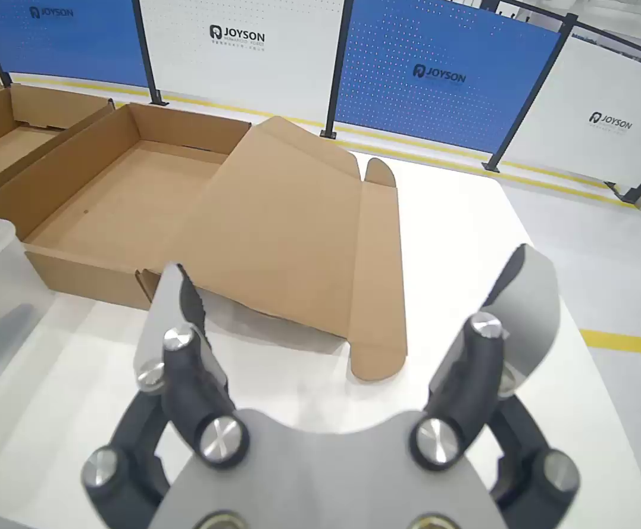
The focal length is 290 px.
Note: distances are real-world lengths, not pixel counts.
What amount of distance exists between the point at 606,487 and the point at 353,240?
36.3cm

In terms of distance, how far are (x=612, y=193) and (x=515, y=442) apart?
3.653 m

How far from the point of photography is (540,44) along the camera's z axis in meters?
1.693

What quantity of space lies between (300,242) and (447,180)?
0.367 m

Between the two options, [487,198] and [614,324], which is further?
[614,324]

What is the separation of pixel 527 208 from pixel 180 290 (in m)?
2.495

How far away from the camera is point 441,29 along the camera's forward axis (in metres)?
1.748

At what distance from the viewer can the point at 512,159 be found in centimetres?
236.3

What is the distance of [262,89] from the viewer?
2259mm

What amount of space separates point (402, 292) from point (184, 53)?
2698mm

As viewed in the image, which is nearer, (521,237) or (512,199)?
(521,237)

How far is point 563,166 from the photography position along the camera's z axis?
230.2 cm

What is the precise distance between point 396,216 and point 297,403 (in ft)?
0.999

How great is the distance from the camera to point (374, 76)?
2050 mm

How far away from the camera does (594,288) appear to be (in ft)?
5.000

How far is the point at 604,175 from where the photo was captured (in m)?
2.290

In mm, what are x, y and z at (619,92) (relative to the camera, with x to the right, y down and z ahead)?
(2226, -1274, 1782)

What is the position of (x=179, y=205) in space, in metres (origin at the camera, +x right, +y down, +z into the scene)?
(-0.199, -0.083, 0.403)

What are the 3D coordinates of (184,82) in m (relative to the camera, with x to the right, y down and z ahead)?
(-1.139, -1.516, 2.282)

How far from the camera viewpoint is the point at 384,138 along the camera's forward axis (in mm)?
2422

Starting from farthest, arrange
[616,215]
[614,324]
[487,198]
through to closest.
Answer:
[616,215] > [614,324] > [487,198]

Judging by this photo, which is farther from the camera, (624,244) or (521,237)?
(624,244)

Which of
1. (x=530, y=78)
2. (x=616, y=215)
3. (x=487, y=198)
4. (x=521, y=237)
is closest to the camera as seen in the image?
(x=521, y=237)
